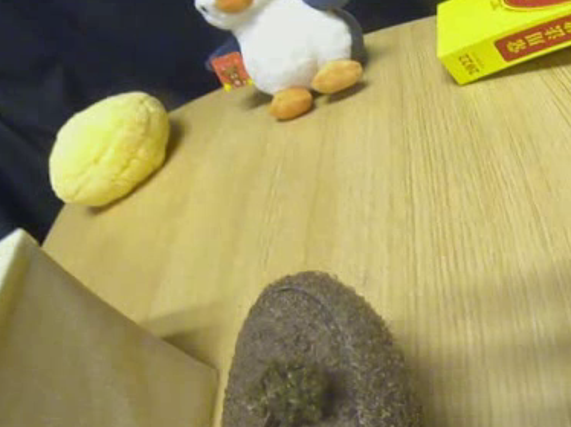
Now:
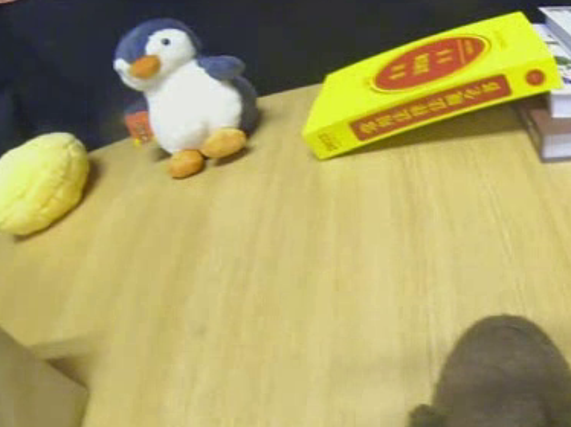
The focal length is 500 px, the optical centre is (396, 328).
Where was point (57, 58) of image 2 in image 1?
[110, 26]
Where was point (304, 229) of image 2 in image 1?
[470, 155]
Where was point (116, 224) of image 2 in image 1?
[217, 178]
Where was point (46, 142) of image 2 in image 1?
[118, 100]
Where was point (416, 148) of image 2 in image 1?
[568, 69]
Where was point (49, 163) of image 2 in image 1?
[125, 121]
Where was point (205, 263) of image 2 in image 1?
[350, 202]
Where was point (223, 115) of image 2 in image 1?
[332, 46]
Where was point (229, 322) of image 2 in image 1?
[403, 265]
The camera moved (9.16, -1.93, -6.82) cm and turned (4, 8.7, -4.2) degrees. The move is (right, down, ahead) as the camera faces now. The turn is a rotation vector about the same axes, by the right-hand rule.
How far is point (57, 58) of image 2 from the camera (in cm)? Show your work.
Same point in image 1: (110, 26)
Lens distortion: too large to triangulate
Depth by eye ≈ 62.6 cm
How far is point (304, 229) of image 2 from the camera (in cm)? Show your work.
Same point in image 1: (470, 155)
Lens distortion: too large to triangulate
Depth by eye ≈ 43.1 cm
